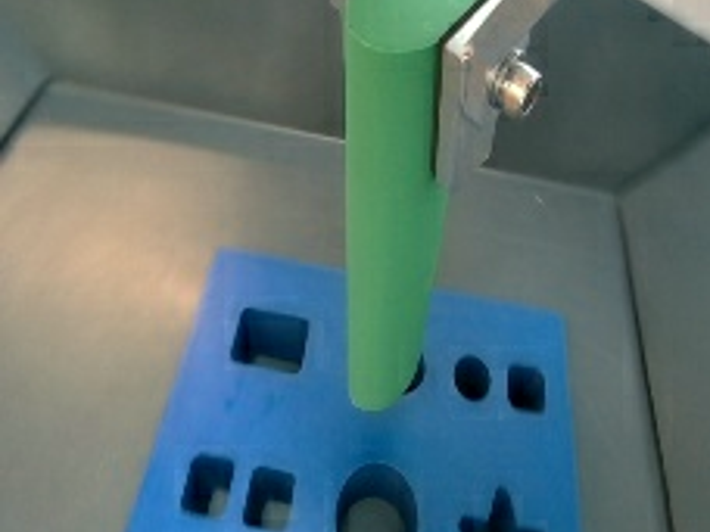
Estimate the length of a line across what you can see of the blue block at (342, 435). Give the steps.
Actual size ≈ 22.8 cm
Opposite edges: (160, 435), (571, 435)
Size in the image = 571 − 160 = 411 px
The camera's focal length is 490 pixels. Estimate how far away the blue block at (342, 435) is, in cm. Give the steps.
Distance from the camera = focal length × actual size / size in the image = 490 × 22.8 / 411 = 27.2 cm
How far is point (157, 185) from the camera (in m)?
0.41
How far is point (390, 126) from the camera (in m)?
0.12
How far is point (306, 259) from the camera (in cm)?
38.1
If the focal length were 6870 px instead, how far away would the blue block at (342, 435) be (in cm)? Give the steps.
Distance from the camera = focal length × actual size / size in the image = 6870 × 22.8 / 411 = 381.1 cm
